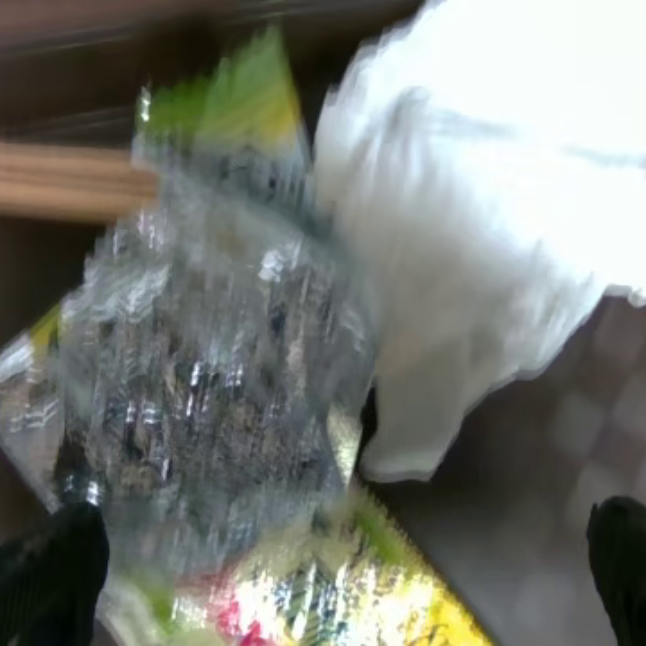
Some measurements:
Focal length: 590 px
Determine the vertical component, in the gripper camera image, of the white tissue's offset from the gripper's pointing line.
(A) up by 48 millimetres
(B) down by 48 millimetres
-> (A)
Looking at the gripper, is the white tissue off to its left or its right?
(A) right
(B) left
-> (A)
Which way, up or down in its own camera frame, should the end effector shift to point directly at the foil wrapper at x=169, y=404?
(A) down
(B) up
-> (B)
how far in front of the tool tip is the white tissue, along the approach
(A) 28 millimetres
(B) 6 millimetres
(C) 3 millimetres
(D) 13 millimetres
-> (A)
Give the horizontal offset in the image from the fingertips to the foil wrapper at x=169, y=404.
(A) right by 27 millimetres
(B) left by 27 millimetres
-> (B)
